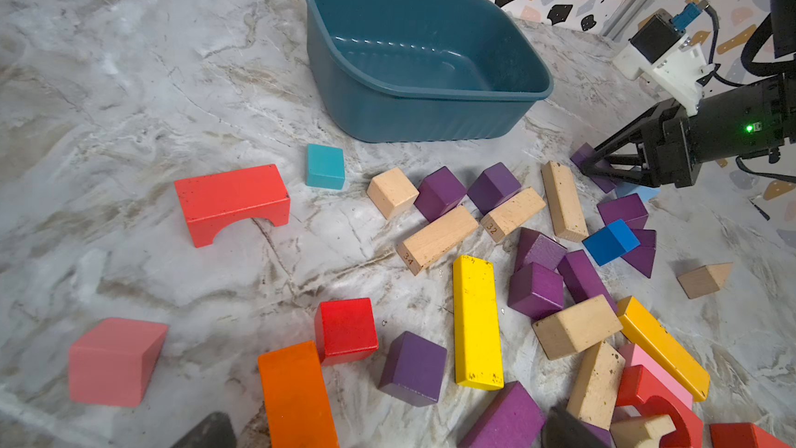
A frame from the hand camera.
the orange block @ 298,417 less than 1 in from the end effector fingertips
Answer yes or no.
no
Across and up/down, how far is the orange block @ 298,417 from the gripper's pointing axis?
1.7 in left, 1.9 in down
